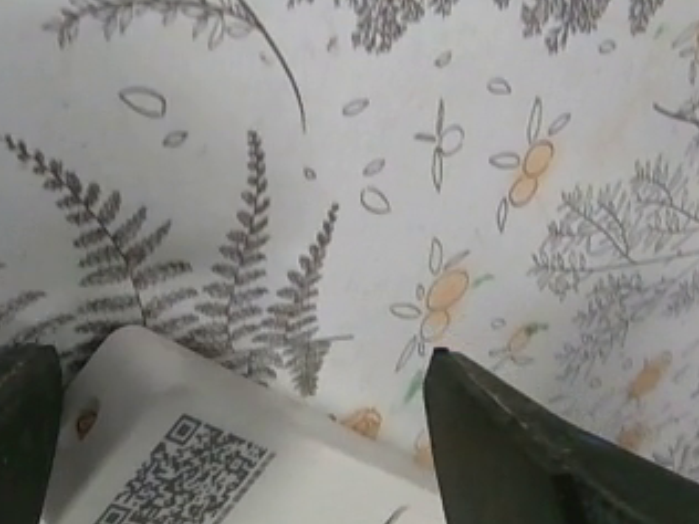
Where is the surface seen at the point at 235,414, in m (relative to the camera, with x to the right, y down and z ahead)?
(-0.020, 0.027, 0.152)

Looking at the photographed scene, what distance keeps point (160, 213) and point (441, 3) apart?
6.5 centimetres

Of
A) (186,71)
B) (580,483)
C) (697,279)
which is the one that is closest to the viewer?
(580,483)

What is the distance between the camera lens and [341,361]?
198mm

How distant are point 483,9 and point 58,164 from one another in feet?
0.287

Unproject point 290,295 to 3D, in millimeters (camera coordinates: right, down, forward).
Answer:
(-12, 7, 177)

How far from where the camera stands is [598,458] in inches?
3.85

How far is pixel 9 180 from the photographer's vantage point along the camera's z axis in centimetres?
12.5

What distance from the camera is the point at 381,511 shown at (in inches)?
7.86

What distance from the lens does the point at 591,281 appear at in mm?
252

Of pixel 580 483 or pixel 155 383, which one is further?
pixel 155 383

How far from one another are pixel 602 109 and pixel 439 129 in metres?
0.053

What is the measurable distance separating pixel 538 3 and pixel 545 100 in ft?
0.081

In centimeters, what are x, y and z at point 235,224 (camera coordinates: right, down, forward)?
(-2.1, -0.7, 15.8)

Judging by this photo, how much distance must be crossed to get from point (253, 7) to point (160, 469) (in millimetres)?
78

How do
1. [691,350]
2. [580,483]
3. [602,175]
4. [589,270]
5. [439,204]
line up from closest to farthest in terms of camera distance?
[580,483], [439,204], [602,175], [589,270], [691,350]

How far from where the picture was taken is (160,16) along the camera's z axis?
0.127 metres

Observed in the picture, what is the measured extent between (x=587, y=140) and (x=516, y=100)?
3.2cm

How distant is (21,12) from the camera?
11.4 centimetres

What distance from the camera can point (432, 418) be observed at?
145mm

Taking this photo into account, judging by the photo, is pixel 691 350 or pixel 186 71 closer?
pixel 186 71

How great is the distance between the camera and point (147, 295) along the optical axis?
0.153 metres

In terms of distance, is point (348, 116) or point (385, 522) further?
point (385, 522)
